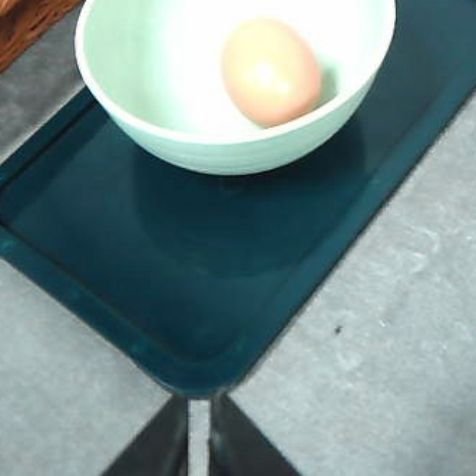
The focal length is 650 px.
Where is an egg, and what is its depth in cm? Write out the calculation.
Pixel: (270, 70)
Endpoints: (226, 91), (310, 49)
Apparent size = √((310 − 226)² + (91 − 49)²) = 94 px
Physical size ≈ 4.2 cm
Depth = focal length × physical size / apparent size = 650 × 4.2 / 94 = 29.0 cm
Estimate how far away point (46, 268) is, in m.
0.292
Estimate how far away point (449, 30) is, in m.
0.329
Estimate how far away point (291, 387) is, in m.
0.259
